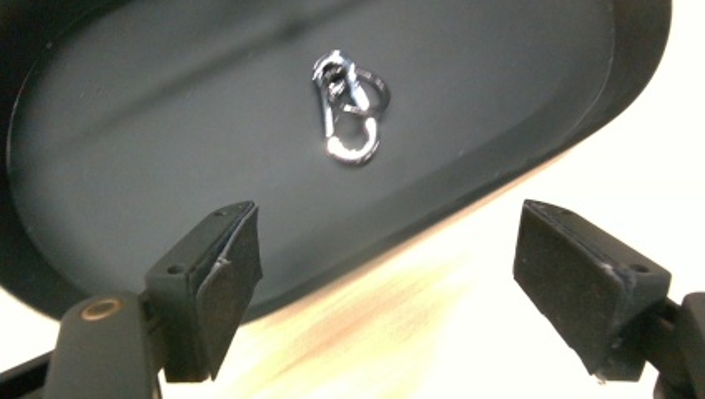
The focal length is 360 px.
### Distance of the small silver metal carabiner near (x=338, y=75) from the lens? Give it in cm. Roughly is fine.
approx. 17 cm

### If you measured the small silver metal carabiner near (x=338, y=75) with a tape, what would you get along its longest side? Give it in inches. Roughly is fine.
approx. 2 in

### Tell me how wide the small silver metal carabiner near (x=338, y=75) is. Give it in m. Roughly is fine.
approx. 0.03 m

